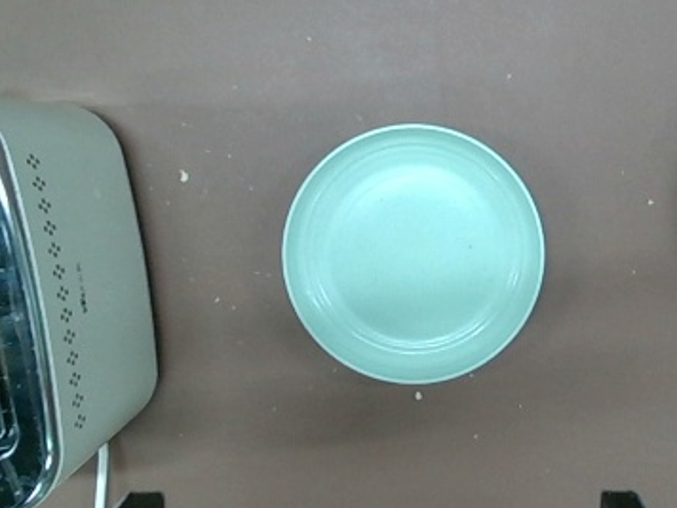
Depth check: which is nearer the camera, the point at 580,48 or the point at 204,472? The point at 580,48
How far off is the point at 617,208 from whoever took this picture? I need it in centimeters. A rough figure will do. Approximately 56cm
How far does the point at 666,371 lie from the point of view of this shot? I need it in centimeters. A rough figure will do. Approximately 57cm
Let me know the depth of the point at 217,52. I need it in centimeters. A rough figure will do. Approximately 58cm
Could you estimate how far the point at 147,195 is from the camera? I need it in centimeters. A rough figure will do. Approximately 60cm
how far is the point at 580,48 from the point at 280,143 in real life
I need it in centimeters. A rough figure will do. Approximately 24cm
